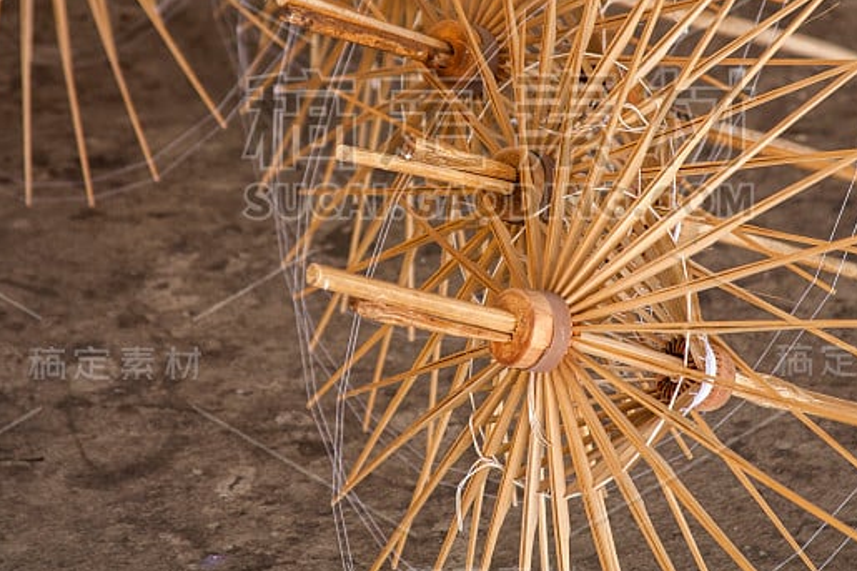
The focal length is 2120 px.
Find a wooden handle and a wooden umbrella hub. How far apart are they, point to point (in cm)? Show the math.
Wooden handle: pixel (416, 305), depth ≈ 94.0 cm
Wooden umbrella hub: pixel (533, 330), depth ≈ 97.6 cm
Gap in the image plane ≈ 5.4 cm
Depth gap = 97.6 - 94.0 = 3.6 cm
Straight-line distance = sqrt(gap in the image plane^2 + depth gap^2) = sqrt(5.4^2 + 3.6^2) = 6.5 cm
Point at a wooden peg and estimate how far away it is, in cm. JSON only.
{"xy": [358, 27], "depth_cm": 111.7}
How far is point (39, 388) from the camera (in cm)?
141.1
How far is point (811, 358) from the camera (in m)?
1.426
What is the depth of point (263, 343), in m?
1.450
